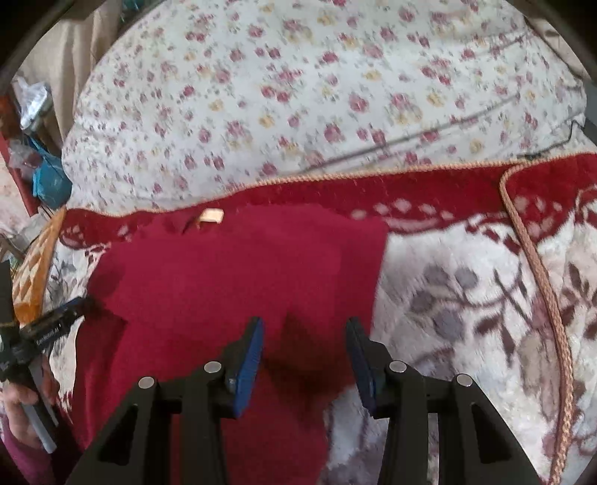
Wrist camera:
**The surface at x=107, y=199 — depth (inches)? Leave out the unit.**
17.8

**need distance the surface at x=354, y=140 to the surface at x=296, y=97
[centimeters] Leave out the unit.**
11.2

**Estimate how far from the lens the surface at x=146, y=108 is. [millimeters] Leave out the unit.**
331

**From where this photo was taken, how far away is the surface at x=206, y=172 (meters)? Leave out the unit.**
0.364

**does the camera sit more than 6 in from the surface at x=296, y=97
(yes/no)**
yes

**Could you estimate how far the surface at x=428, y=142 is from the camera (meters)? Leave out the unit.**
0.262

